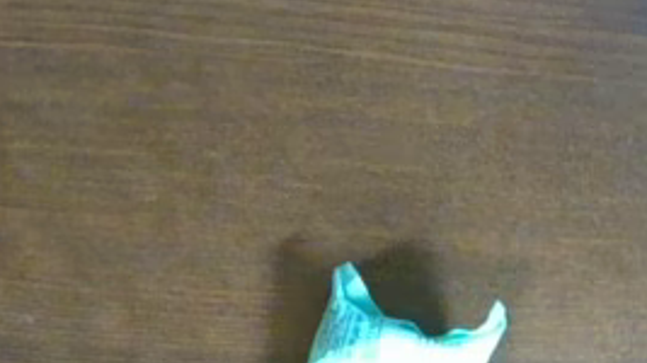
(1) How far away from the viewer does the spot at (66,71) sit, in cm?
Solution: About 34.5 centimeters
(2) Give an estimate of the distance between the spot at (476,8) and the spot at (461,10). Measure in cm.
Solution: About 0.7 centimeters
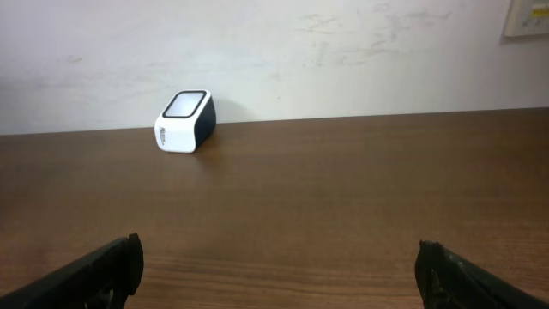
(3) How far away from the viewer does the spot at (254,224) sit, in cm?
Solution: About 35.1 centimeters
(4) Give an estimate of the distance between the spot at (415,33) and the spot at (247,257). Measure in cm.
Solution: About 49.6 centimeters
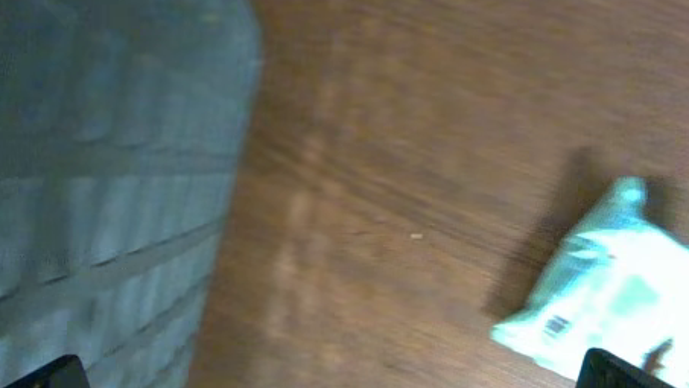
(5) How far away from the viewer does the spot at (186,326) sit, in cm?
Solution: About 30.8 centimeters
(6) Give an estimate of the distance between the spot at (219,180) and the spot at (671,49). Measure in cm.
Solution: About 29.1 centimeters
